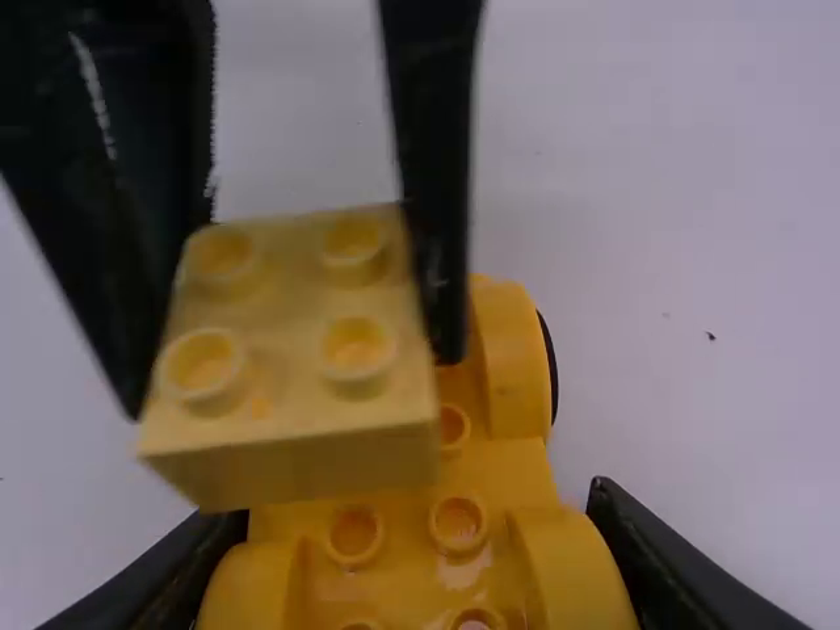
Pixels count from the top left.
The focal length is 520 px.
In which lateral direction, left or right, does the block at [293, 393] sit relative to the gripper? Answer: left
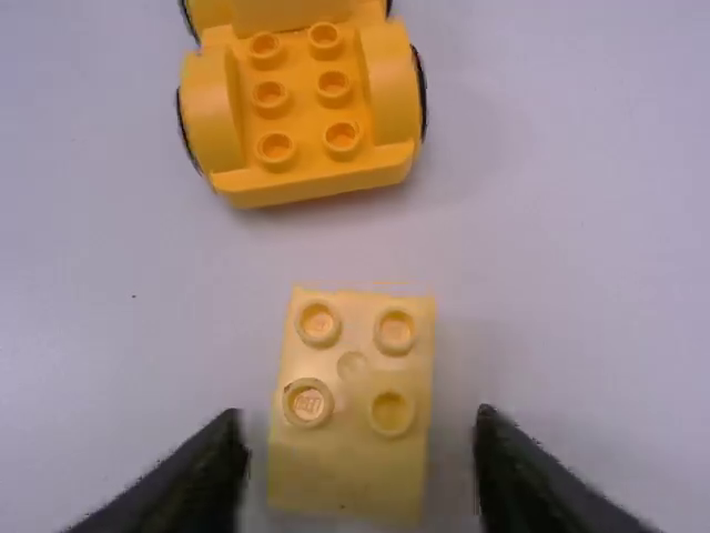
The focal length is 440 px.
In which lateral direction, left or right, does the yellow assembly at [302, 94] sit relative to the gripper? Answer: left
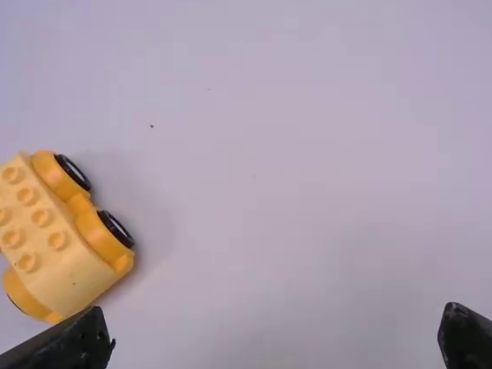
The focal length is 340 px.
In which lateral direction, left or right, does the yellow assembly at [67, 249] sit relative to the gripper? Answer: left
